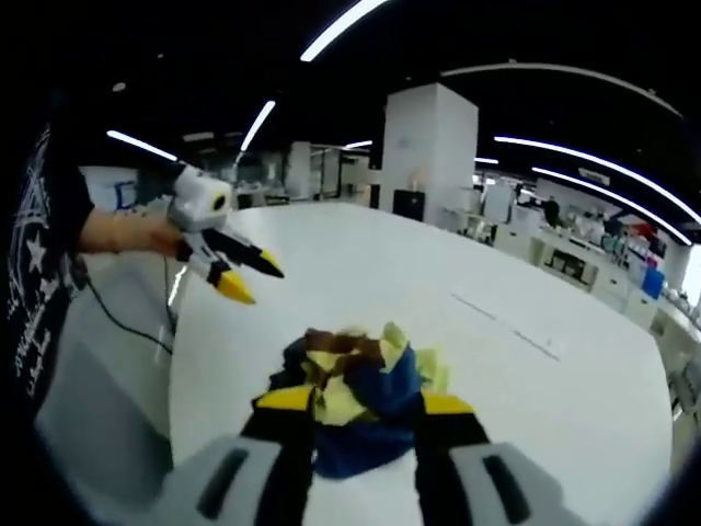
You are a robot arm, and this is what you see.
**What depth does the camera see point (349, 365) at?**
Approximately 21.3 cm.

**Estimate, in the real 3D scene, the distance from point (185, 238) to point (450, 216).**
Approximately 313.8 cm.

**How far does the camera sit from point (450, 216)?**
Approximately 288.8 cm.

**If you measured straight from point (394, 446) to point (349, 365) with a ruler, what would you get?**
Approximately 9.3 cm.

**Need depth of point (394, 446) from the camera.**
Approximately 17.5 cm.

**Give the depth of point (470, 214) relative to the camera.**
Approximately 232.9 cm.

